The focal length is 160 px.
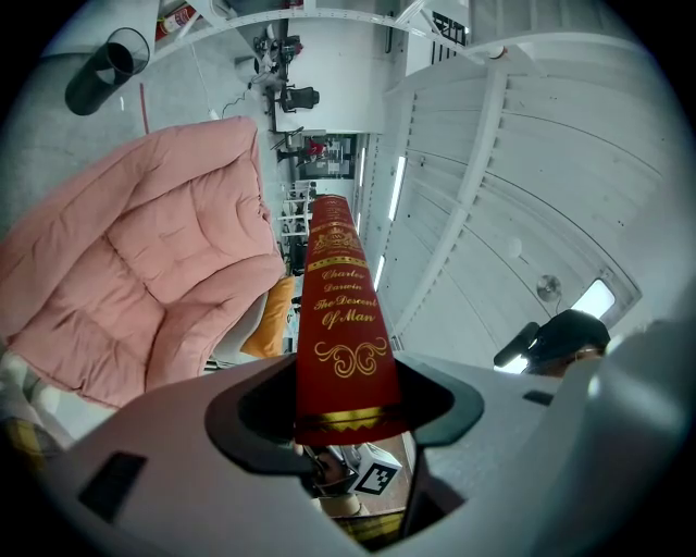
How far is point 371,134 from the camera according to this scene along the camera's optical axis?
12.953 feet

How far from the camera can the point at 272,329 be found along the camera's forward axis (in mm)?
601

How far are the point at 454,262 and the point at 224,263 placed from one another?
2.57 meters

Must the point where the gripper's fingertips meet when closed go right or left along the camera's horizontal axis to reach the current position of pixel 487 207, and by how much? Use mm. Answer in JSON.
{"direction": "right", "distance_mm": 1601}

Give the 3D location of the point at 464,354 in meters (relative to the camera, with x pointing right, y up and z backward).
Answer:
(1.686, -1.121, -1.919)

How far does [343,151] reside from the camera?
4.50 metres

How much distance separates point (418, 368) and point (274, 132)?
4.81 meters

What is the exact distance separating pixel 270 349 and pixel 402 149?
4.03m

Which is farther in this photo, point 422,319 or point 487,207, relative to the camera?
point 422,319

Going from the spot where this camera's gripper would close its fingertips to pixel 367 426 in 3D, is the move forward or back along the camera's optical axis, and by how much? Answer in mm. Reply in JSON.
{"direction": "back", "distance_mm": 43}

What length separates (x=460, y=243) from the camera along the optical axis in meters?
1.97

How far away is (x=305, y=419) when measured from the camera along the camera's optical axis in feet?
0.24

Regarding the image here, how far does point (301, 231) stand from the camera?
4.31m

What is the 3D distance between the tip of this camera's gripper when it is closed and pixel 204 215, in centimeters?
59.7

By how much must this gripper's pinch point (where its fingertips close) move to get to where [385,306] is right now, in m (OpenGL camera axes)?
(1.172, -0.877, -4.767)

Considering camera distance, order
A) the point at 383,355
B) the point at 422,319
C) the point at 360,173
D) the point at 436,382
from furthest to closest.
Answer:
the point at 360,173 → the point at 422,319 → the point at 383,355 → the point at 436,382

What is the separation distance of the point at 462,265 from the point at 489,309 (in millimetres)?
685

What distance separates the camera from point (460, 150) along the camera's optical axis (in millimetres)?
1608

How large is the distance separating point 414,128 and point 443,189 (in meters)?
1.57

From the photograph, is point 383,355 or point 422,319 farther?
point 422,319

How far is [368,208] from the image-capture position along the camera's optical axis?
5217 millimetres

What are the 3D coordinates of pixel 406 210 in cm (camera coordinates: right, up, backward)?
(127.5, 140.3, -327.7)

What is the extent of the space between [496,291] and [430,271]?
3.538ft

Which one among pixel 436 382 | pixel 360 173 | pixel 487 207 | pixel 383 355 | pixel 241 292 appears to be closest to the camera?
pixel 436 382

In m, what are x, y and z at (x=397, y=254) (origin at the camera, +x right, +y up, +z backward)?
(1.245, 0.535, -3.912)

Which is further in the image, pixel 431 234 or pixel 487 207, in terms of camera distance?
pixel 431 234

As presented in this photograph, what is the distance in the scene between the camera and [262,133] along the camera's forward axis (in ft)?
7.89
